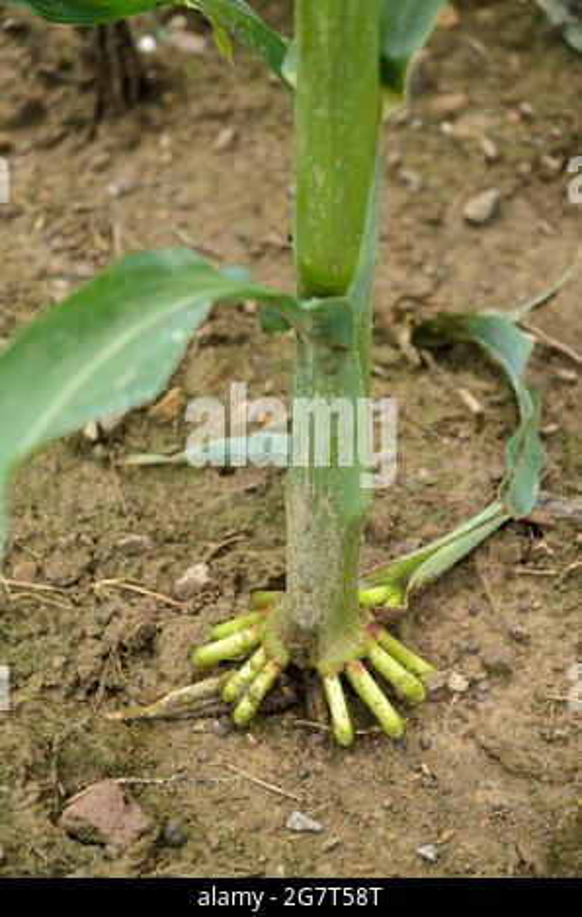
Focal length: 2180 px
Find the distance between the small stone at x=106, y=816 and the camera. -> roughly 68.6 cm
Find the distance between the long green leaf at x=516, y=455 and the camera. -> roughly 75.7 cm
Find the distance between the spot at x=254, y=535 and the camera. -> roughly 78.6 cm
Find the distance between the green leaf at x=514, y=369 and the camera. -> roughly 78.6 cm
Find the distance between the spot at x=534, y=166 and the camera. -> roughly 94.7 cm
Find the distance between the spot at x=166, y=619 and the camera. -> roughly 75.3 cm
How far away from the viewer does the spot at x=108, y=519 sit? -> roughly 79.1 cm
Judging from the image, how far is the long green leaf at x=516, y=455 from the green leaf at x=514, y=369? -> roughly 4.3 cm
